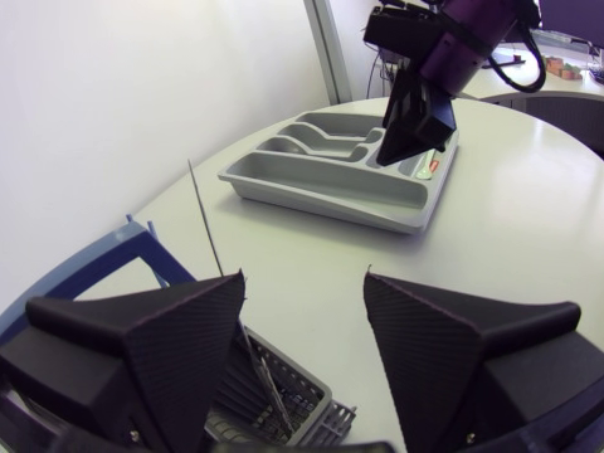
From the camera, how far is the point at 285,283?
around 33.7 centimetres
Of the point at 306,40 and the point at 419,418, which sits deeper in the scene?
the point at 306,40
What is the distance between the point at 306,40 and the point at 120,204, measured point to point?
around 90.6 centimetres
Please report the distance between the lens and the point at 209,67.
around 68.1 centimetres
